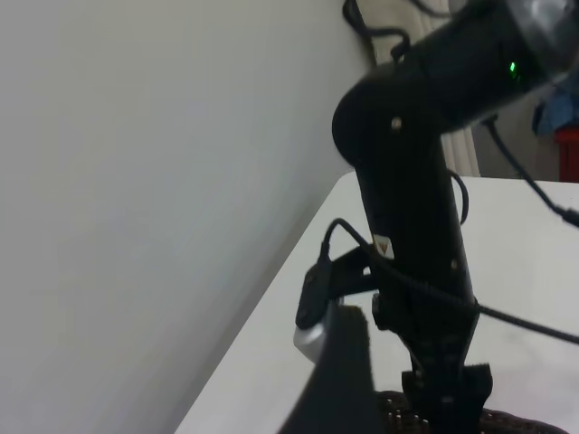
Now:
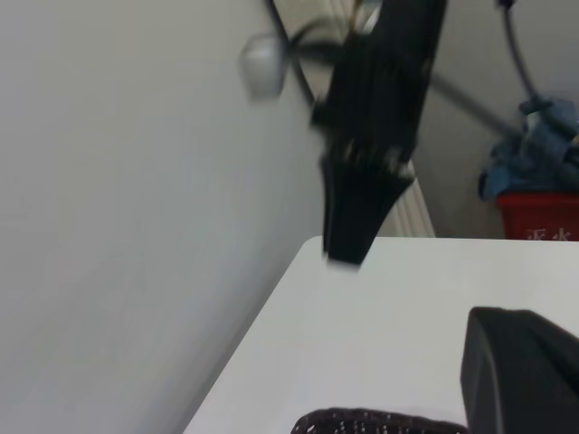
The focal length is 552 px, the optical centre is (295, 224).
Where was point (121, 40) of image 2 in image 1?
out of view
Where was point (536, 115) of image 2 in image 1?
out of view
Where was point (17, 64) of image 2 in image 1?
out of view
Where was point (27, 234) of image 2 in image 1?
out of view
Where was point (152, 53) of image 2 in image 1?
out of view
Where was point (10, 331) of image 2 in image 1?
out of view
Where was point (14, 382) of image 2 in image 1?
out of view
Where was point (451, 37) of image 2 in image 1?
out of view
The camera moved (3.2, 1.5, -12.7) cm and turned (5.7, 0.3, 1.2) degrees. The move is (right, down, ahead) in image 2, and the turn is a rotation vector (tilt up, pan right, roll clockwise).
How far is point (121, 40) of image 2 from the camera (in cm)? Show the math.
Same point in image 1: out of view, so can't triangulate
Depth by eye: about 76.9 cm
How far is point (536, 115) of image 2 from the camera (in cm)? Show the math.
Same point in image 1: out of view, so can't triangulate
Depth by eye: about 125.2 cm
